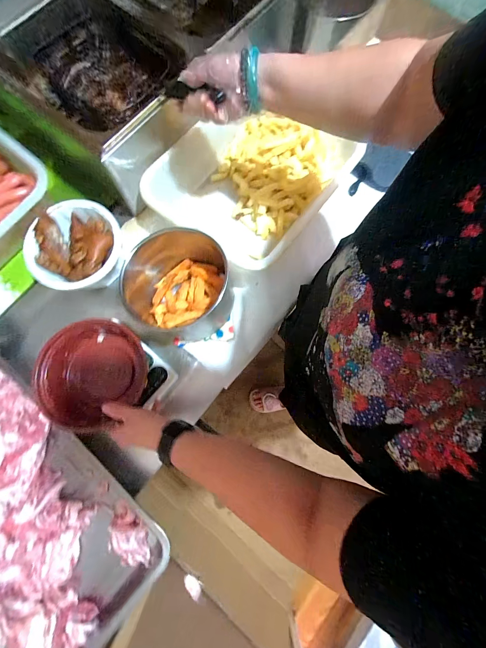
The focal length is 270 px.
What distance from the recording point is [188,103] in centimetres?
38.2

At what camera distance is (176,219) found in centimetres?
55.3

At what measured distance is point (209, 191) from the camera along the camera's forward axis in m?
0.583

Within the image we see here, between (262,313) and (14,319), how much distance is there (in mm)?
500

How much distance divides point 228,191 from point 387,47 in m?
0.361

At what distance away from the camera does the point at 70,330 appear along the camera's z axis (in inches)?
17.42

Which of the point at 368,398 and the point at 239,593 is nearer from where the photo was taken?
the point at 368,398

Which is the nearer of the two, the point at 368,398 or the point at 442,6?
the point at 368,398

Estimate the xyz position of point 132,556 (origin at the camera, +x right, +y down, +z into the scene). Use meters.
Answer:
(-0.177, 0.371, 0.424)

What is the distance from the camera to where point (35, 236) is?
18.36 inches

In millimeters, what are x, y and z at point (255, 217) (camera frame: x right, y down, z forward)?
(26, -221, 548)

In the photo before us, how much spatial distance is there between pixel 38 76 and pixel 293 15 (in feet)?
1.800

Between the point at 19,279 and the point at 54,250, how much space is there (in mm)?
142

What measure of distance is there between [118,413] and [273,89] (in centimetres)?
49.2

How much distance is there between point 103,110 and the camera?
1.865 ft

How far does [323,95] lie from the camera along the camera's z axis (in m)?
0.335

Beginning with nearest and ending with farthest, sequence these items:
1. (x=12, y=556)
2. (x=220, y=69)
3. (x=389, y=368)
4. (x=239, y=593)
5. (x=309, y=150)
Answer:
1. (x=389, y=368)
2. (x=220, y=69)
3. (x=12, y=556)
4. (x=309, y=150)
5. (x=239, y=593)

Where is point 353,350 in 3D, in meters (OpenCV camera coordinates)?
(0.087, 0.021, 0.209)

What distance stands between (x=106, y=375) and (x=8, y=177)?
0.457 meters

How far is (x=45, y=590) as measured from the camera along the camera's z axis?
0.404 m

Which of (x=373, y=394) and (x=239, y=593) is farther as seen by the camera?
(x=239, y=593)

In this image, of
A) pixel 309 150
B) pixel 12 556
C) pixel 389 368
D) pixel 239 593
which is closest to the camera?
pixel 389 368
